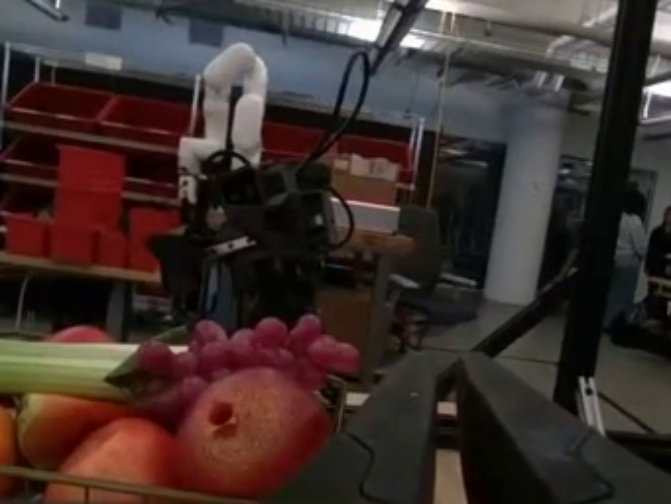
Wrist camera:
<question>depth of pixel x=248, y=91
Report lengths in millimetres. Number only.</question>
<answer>2407</answer>
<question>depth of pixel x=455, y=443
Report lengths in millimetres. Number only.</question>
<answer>760</answer>
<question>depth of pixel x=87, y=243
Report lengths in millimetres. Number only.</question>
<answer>2143</answer>
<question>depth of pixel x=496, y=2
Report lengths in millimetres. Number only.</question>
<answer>4444</answer>
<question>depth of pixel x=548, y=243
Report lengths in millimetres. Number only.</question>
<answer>5114</answer>
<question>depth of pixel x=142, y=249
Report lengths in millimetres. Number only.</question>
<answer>2208</answer>
